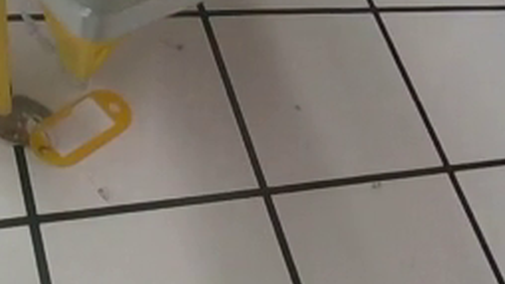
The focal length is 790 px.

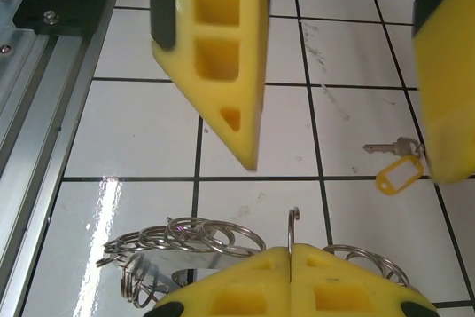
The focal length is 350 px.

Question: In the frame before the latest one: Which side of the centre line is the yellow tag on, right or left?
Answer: Left.

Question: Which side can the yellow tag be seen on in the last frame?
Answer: Right.

